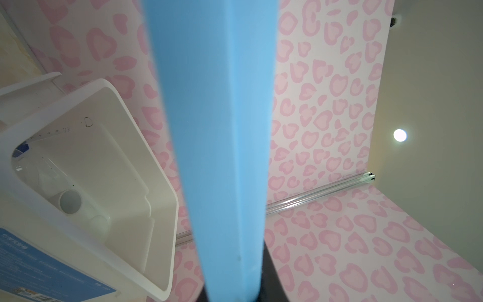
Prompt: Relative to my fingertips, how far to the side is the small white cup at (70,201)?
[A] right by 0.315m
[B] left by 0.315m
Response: B

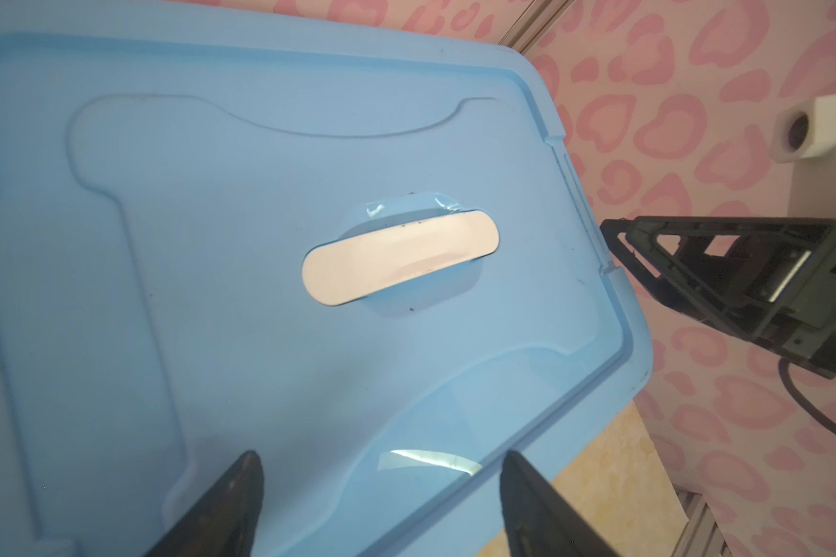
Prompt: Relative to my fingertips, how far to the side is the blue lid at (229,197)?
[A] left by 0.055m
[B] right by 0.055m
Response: A

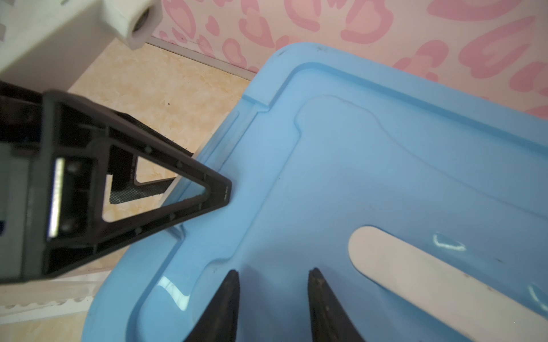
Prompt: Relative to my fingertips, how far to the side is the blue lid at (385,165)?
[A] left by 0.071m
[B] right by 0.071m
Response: B

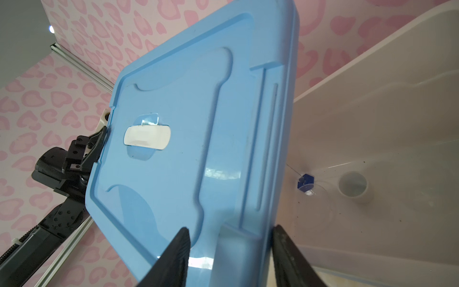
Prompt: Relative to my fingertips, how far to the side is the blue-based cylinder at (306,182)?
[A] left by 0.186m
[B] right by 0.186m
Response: B

